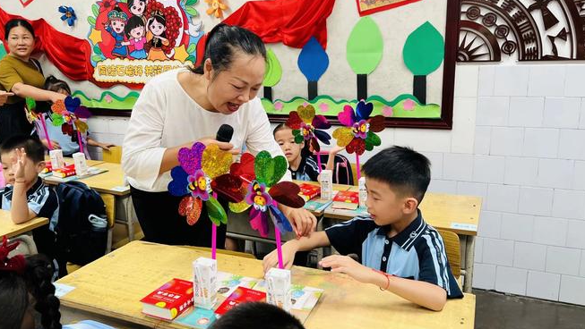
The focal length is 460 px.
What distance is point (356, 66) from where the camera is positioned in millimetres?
3468

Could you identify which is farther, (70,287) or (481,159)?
(481,159)

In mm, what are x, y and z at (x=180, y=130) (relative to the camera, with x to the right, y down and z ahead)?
(-426, -131, 1749)

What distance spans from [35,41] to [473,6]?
13.6 ft

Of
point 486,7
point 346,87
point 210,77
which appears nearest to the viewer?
point 210,77

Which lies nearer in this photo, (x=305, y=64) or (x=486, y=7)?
(x=486, y=7)

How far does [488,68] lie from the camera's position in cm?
305

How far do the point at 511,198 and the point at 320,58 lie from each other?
1708 mm

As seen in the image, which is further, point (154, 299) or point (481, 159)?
point (481, 159)

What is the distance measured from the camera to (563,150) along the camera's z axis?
297 cm

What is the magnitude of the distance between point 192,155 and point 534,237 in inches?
107

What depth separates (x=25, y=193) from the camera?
2.31 metres

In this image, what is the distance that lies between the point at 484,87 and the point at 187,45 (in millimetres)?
2455

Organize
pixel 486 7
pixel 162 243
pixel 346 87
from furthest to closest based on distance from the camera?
1. pixel 346 87
2. pixel 486 7
3. pixel 162 243

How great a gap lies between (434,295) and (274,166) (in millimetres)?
595

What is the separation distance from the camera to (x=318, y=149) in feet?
9.29

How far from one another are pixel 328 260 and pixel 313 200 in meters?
1.40

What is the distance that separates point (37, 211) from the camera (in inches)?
94.6

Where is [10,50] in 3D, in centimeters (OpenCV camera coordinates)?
(-276, -112, 447)

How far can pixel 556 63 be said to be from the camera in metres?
2.88

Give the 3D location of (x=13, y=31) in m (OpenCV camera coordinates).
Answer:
(-2.62, -1.25, 4.30)

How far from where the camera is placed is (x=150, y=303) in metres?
1.35

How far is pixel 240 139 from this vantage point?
6.22 feet
